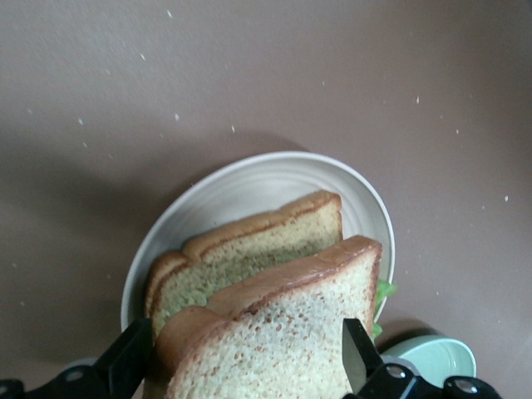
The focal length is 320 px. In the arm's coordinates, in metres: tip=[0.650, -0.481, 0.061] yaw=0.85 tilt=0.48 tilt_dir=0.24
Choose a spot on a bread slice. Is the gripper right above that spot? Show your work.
Bread slice: pixel (222, 257)
Spot straight below the gripper: (248, 324)
Offset right in the picture ~ 0.000 m
Offset up in the picture ~ 0.016 m
Picture right, in the arm's axes = (cos(yaw), sin(yaw)) = (cos(0.85), sin(0.85)) = (0.660, 0.751)
Picture up, in the arm's axes = (-sin(yaw), cos(yaw)) = (-0.751, 0.660)
Move = offset right * picture right + offset up * picture up = 0.000 * (0.660, 0.751) + 0.016 * (-0.751, 0.660) = (-0.012, 0.011) m
Target = tip + move = (0.650, -0.481) + (-0.012, 0.011) = (0.638, -0.470) m
Distance to move = sqrt((-0.012)**2 + 0.011**2) = 0.016 m
Lined up (within 0.02 m)? 0.016 < 0.02, so yes
